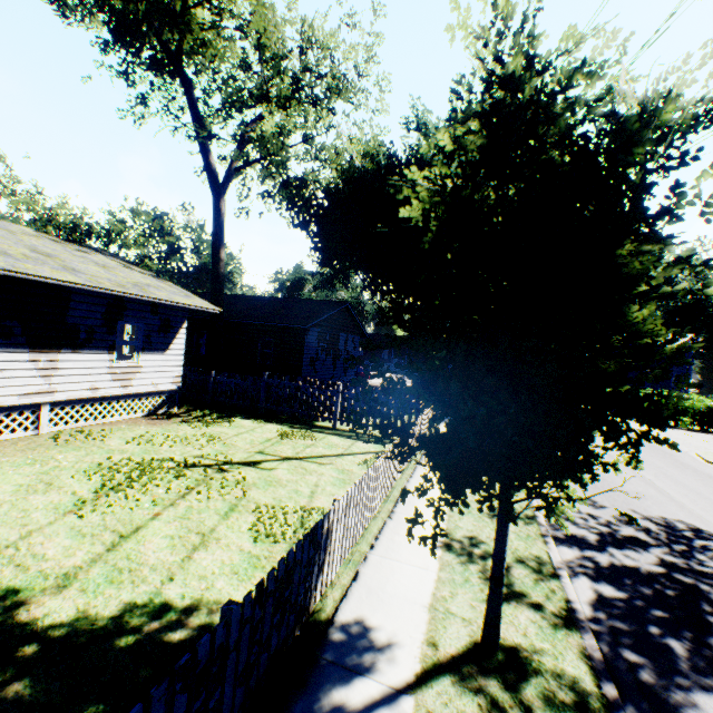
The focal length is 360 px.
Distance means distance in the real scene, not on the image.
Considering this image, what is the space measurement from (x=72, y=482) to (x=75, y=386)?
4859mm

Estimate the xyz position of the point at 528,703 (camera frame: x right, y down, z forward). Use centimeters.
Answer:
(179, 361, 371)

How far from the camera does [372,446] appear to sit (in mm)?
13211

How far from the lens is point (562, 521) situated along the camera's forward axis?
12.8 feet

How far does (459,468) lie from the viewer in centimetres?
376

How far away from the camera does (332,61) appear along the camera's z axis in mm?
23047

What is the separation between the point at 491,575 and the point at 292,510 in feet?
14.5

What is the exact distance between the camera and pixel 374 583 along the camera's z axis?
17.6ft

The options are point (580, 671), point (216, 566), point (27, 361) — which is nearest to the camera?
point (580, 671)

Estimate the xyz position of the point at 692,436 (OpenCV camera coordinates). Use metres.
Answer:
(22.69, 5.38, 24.08)

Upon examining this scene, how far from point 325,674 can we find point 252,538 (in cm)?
299

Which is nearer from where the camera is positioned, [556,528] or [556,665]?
[556,665]

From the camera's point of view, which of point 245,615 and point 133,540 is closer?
point 245,615

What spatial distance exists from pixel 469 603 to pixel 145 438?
10405 mm

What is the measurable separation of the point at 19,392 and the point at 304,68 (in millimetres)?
25595

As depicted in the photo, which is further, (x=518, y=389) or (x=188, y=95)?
(x=188, y=95)

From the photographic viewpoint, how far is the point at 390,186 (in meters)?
25.5

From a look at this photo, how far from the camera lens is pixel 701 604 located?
5855 millimetres

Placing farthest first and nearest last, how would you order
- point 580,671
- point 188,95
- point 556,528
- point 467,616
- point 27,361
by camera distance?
point 188,95 → point 27,361 → point 556,528 → point 467,616 → point 580,671

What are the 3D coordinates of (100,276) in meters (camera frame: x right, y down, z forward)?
(-8.34, -2.60, 11.62)

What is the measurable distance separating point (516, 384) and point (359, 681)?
3512 mm

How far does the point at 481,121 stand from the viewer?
164 inches

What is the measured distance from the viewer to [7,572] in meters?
4.92
